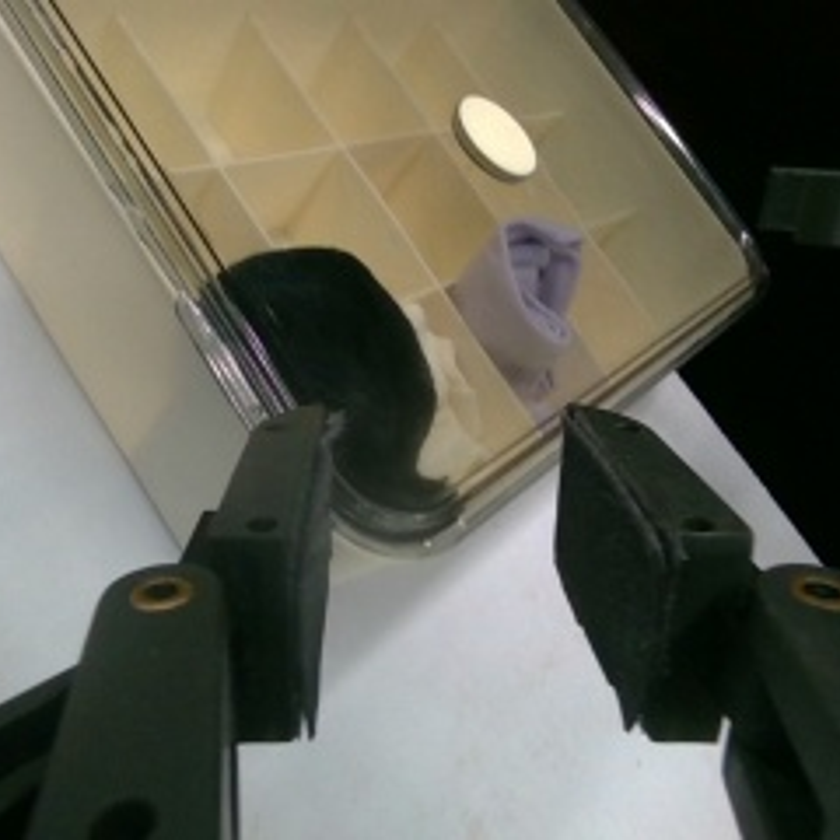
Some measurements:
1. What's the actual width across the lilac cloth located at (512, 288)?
4cm
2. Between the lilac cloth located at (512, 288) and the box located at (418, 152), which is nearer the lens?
the lilac cloth
